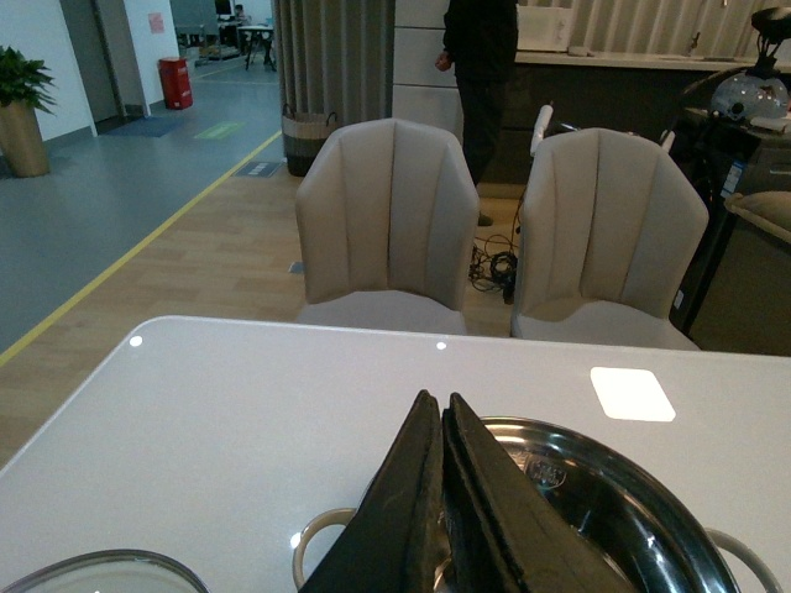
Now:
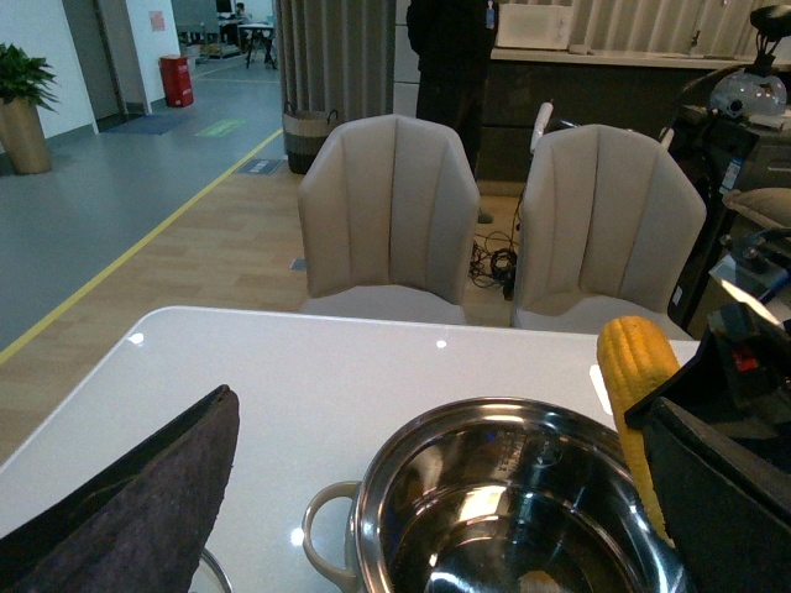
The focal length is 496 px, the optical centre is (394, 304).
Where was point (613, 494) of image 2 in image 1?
[623, 522]
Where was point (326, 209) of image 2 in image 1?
[324, 214]
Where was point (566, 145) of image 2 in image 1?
[567, 148]
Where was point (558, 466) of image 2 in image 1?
[561, 488]
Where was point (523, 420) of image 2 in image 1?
[525, 441]
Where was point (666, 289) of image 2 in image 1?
[668, 294]
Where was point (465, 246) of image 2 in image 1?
[464, 251]
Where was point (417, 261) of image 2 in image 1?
[416, 266]
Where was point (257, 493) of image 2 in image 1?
[250, 513]
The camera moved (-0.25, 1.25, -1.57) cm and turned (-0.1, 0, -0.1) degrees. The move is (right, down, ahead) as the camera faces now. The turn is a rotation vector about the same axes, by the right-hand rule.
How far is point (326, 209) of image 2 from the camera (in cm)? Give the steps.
In image 1: (324, 214)
Lens distortion: small
With the camera's turn undone = (324, 214) rotated by (0.1, 0, 0.1) degrees = (324, 213)
Disparity in y = 213 − 209 = 4 px, too small to triangulate
Estimated depth ≈ 136.2 cm
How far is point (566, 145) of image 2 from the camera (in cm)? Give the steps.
In image 1: (567, 148)
Lens distortion: small
With the camera's turn undone = (567, 148) rotated by (0.1, 0, 0.1) degrees = (567, 147)
Disparity in y = 147 − 145 = 2 px, too small to triangulate
Estimated depth ≈ 131.6 cm
